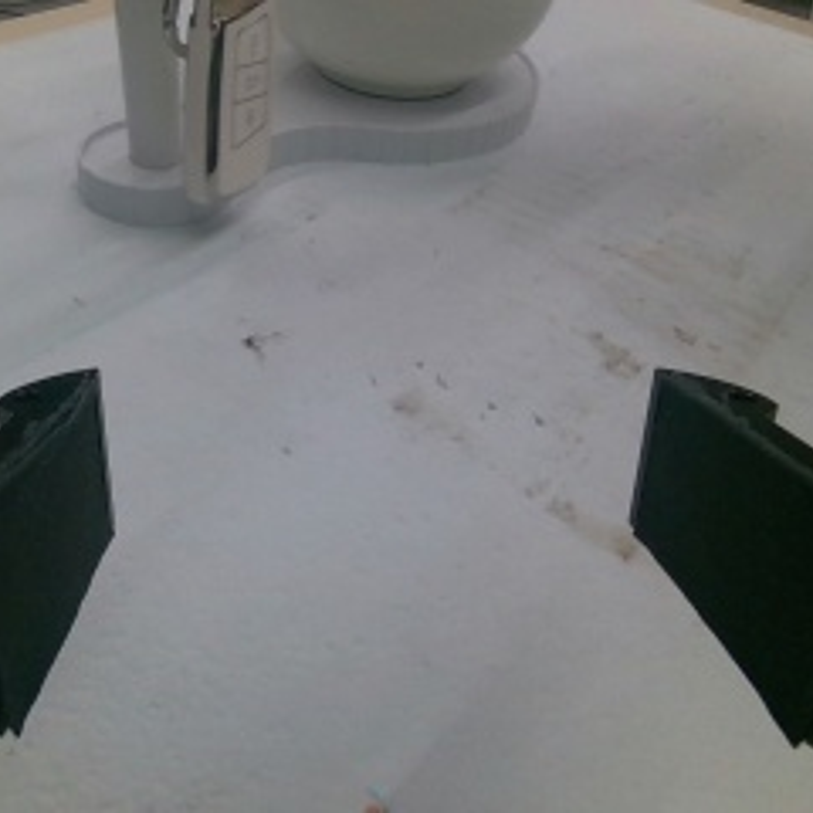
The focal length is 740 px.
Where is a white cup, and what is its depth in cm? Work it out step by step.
Location: (404, 49)
Edge pixels: (299, 49), (516, 49)
Span in the image = 516 − 299 = 217 px
True span ≈ 9.2 cm
Depth = focal length × true span / span in the image = 740 × 9.2 / 217 = 31.4 cm
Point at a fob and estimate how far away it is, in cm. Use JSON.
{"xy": [215, 177], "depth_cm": 24.6}
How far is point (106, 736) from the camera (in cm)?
14.4
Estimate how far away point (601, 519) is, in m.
0.191
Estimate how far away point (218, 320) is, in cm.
23.4
